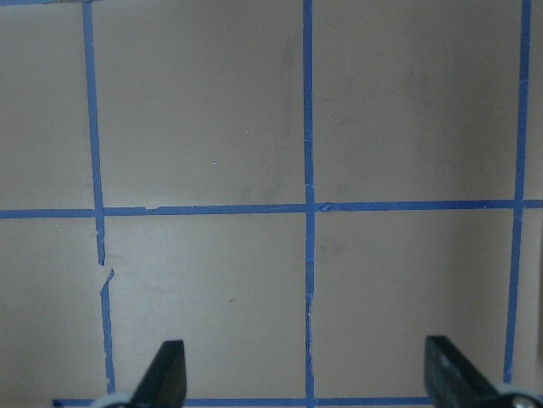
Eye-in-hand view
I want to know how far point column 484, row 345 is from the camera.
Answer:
Its depth is about 474 mm.
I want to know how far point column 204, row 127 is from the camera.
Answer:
Its depth is about 448 mm.
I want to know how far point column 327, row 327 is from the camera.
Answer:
Its depth is about 475 mm.
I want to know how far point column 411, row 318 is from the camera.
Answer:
Its depth is about 472 mm.
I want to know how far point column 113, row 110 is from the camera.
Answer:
Its depth is about 448 mm.
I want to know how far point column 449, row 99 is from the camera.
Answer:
Its depth is about 439 mm.
